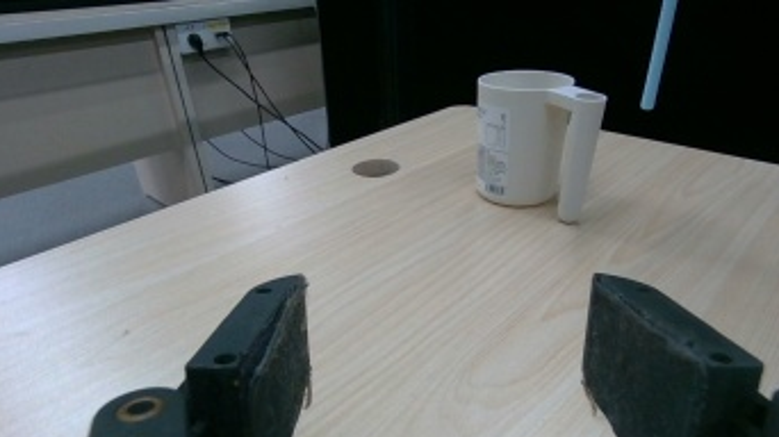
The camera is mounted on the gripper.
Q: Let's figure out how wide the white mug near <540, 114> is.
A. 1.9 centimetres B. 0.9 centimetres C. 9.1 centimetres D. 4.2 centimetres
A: C.
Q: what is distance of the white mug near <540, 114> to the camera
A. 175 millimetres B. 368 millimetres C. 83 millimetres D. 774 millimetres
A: B.
